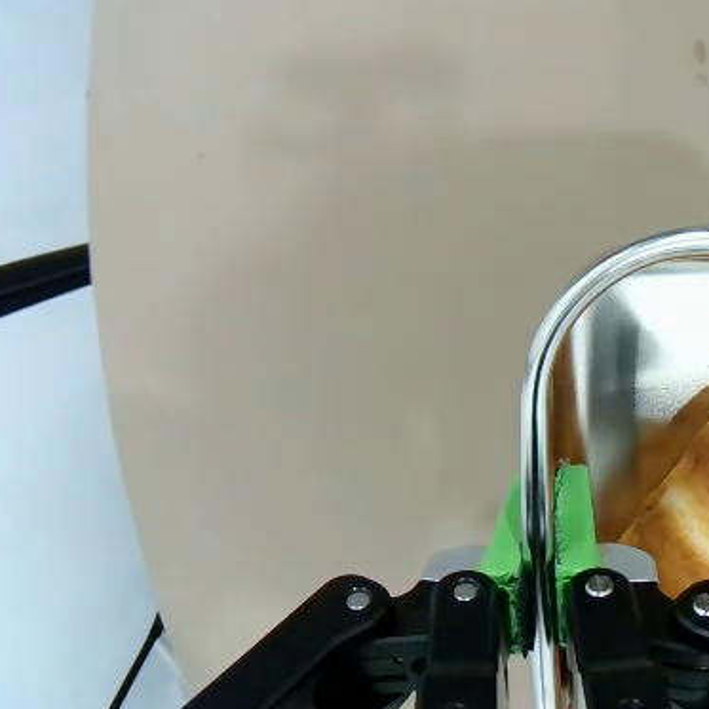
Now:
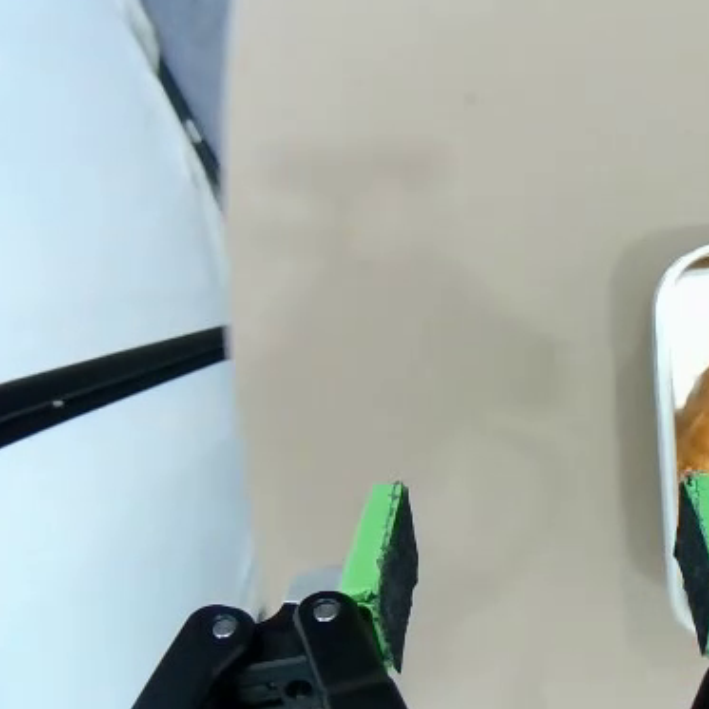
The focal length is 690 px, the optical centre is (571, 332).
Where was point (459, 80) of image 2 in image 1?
out of view
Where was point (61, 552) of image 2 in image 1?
out of view
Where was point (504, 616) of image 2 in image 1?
[339, 511]
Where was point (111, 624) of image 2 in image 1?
[50, 528]
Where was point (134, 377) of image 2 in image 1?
[56, 283]
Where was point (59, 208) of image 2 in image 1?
[6, 126]
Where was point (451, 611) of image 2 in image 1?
[290, 503]
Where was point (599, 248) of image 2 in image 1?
[417, 140]
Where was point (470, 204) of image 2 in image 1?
[295, 100]
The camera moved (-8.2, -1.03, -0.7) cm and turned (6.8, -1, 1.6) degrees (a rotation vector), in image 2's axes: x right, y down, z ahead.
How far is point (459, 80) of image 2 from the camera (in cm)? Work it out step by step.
Match in image 1: out of view, so can't triangulate
Depth: about 31.4 cm
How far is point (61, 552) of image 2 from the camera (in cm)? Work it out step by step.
Match in image 1: out of view, so can't triangulate
Depth: about 59.6 cm
